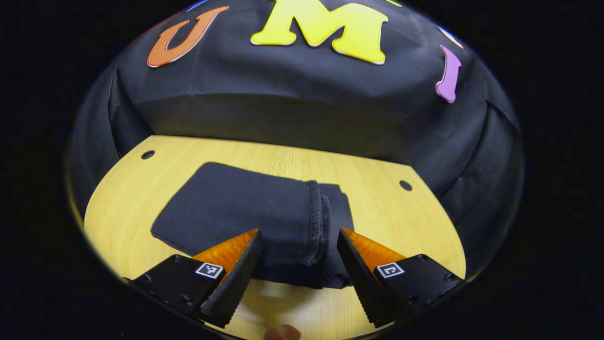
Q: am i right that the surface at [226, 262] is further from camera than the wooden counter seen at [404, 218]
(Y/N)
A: N
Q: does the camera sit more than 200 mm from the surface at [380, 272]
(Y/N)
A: N
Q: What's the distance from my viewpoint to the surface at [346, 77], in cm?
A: Roughly 29 cm from the viewpoint.
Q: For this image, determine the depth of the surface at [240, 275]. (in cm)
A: Looks like 7 cm.
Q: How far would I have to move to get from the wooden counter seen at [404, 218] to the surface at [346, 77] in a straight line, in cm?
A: About 41 cm, straight-line.
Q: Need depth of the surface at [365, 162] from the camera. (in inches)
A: Depth: 18 in.
